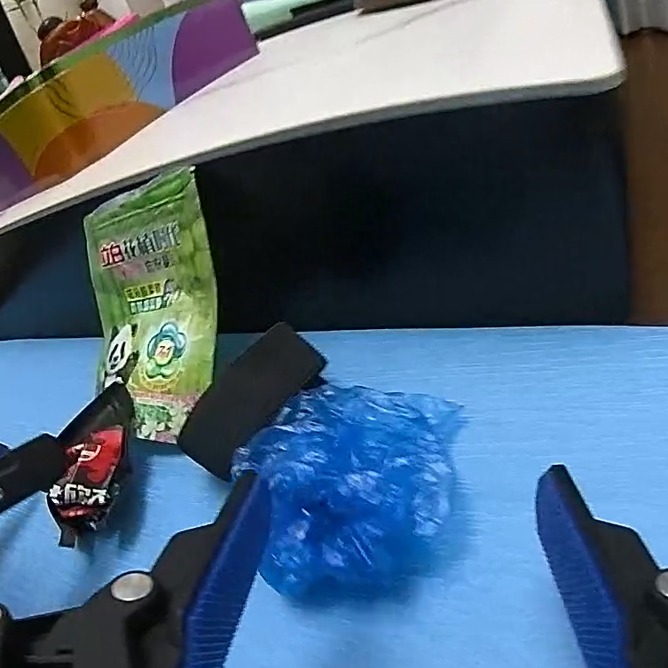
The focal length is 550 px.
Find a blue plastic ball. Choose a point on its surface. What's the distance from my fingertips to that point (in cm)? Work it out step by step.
Where the fingertips would meet: pixel (406, 498), depth: about 12.9 cm
Blue plastic ball: pixel (353, 485), depth: about 14.6 cm
Ahead = object depth - fingertip depth = 14.6 - 12.9 = 1.7 cm
Right of the fingertips: about -1.4 cm
Down from the fingertips: about 0.1 cm
Total distance = sqrt(ahead^2 + right^2 + down^2) = sqrt(1.7^2 + (-1.4)^2 + 0.1^2) = 2.2 cm
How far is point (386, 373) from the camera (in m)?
0.222
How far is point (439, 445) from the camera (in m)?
0.163
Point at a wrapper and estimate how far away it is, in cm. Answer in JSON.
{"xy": [91, 466], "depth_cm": 20.0}
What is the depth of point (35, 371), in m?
0.327
